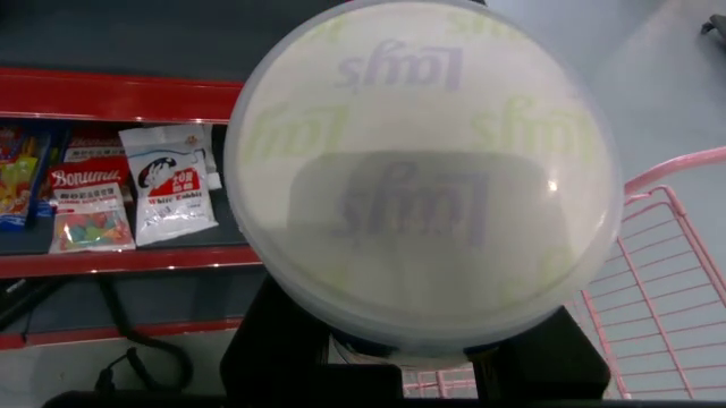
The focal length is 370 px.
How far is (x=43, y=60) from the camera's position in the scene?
0.309m

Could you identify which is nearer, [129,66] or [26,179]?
[129,66]

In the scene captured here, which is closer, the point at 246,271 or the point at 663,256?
the point at 246,271

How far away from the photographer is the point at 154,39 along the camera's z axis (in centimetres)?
34.4

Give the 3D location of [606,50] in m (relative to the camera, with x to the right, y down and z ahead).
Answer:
(1.307, -0.848, 2.010)

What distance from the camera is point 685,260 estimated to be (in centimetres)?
143.8

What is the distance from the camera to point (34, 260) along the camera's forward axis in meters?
0.623

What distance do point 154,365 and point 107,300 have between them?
20.6 centimetres

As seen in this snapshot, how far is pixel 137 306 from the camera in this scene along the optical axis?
0.968 meters

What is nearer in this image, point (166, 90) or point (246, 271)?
point (166, 90)

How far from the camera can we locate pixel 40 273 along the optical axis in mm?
646

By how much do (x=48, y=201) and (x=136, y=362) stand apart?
52.0cm

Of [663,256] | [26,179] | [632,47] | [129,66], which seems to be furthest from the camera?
[632,47]

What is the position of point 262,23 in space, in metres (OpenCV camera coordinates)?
(-0.103, -0.189, 0.382)

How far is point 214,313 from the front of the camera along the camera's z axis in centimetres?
99.5

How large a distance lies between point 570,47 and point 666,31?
26.48 inches

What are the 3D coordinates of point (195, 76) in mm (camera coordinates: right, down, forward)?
(-149, -117, 332)

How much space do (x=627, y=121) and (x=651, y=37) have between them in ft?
2.326

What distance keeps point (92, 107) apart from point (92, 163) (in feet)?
1.368

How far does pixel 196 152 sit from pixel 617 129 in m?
1.866

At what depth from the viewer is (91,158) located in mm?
664

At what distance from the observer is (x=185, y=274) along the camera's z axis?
1019 mm

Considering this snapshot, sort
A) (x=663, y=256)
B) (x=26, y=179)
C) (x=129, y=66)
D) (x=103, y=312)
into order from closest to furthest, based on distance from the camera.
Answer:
(x=129, y=66) < (x=26, y=179) < (x=103, y=312) < (x=663, y=256)
